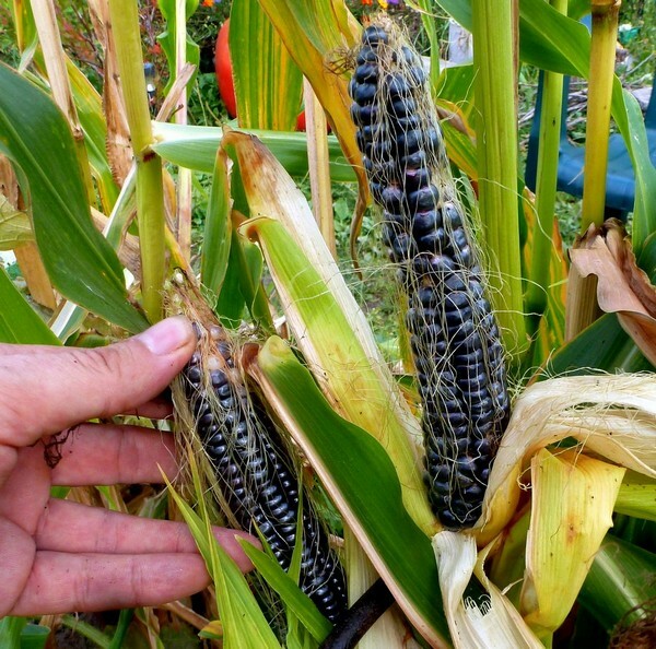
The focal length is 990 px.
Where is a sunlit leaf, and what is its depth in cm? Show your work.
Pixel: (356, 485)
Opposite edges: (267, 343), (446, 636)
Span in the image = √((446 - 267)² + (636 - 343)²) = 343 px
Actual span ≈ 12.9 cm
Depth = focal length × actual span / span in the image = 990 × 12.9 / 343 = 37.2 cm
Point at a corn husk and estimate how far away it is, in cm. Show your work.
Pixel: (564, 532)
Opposite edges: (540, 635), (582, 456)
Span in the image = √((582 - 540)² + (635 - 456)²) = 184 px
Actual span ≈ 6.6 cm
Depth = focal length × actual span / span in the image = 990 × 6.6 / 184 = 35.5 cm
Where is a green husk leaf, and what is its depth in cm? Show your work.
Pixel: (338, 356)
Opposite edges: (259, 219), (432, 529)
Span in the image = √((432 - 259)² + (529 - 219)²) = 355 px
Actual span ≈ 13.7 cm
Depth = focal length × actual span / span in the image = 990 × 13.7 / 355 = 38.2 cm
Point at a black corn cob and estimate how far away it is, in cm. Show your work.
Pixel: (432, 272)
Opposite edges: (384, 19), (480, 512)
Span in the image = √((480 - 384)² + (512 - 19)²) = 502 px
Actual span ≈ 17.5 cm
Depth = focal length × actual span / span in the image = 990 × 17.5 / 502 = 34.5 cm
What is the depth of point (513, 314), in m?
0.40
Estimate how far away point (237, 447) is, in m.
0.39
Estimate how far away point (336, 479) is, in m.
0.38
